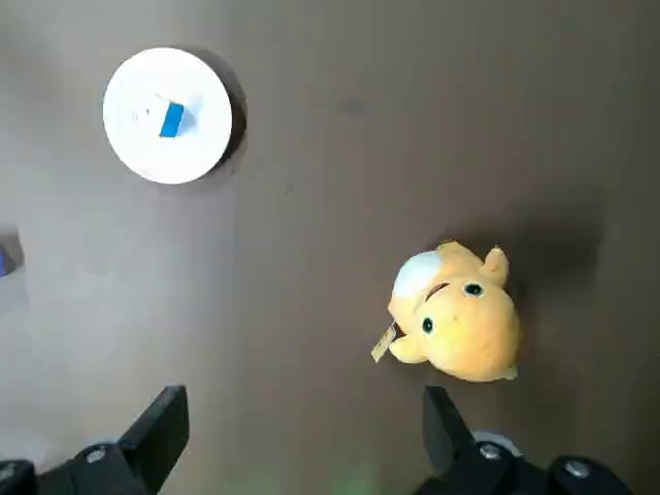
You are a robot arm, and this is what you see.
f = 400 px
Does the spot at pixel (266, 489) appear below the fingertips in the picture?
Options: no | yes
yes
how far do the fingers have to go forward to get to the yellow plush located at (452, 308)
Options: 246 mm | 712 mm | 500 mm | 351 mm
246 mm
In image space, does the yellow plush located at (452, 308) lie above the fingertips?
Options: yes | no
yes
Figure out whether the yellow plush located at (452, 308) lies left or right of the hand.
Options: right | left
right
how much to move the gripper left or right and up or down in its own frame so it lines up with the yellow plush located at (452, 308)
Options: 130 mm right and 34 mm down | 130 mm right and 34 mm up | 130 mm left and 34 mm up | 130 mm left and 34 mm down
130 mm right and 34 mm down
